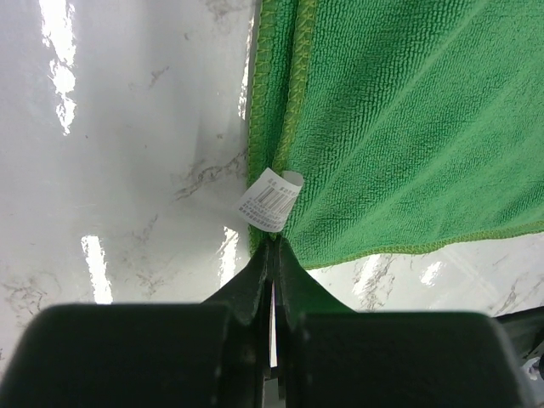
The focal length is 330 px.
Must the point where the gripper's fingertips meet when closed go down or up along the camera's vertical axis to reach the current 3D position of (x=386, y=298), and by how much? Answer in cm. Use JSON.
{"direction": "down", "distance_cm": 4.4}

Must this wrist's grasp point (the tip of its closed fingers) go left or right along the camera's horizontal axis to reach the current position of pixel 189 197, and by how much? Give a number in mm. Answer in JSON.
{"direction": "left", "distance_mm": 32}

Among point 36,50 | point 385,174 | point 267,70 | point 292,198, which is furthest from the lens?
point 385,174

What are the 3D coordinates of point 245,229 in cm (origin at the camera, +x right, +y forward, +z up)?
(-1.4, 14.7, -1.0)

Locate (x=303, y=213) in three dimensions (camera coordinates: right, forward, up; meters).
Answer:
(0.012, 0.150, -0.004)

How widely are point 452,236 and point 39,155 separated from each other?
0.207 metres

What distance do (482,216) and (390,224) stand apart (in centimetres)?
6.7

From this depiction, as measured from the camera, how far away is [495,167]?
0.180m

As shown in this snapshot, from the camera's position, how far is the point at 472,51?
13.4 cm

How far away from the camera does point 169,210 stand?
0.129 m

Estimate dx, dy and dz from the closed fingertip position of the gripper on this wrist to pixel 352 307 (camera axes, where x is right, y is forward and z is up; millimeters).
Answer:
(50, 64, -47)

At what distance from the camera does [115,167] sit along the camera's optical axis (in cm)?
11.2

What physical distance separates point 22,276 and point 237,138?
97 mm

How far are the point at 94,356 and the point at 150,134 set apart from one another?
0.091 meters

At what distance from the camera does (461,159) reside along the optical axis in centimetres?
16.8

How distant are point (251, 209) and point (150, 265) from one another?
0.051m

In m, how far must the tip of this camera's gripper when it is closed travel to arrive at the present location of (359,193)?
0.047

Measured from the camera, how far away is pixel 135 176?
0.116 meters

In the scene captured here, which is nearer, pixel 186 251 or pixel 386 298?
pixel 186 251

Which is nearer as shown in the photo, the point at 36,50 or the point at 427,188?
the point at 36,50

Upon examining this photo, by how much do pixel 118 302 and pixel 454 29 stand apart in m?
0.175

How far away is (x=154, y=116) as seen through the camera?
10.7 cm

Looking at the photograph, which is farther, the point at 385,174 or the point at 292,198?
the point at 385,174

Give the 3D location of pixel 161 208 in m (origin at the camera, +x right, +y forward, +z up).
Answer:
(-0.044, 0.127, -0.001)

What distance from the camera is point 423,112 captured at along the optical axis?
14.3 centimetres

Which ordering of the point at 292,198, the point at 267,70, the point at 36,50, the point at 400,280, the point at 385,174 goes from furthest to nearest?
the point at 400,280
the point at 385,174
the point at 292,198
the point at 267,70
the point at 36,50

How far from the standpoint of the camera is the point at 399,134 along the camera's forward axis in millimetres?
145
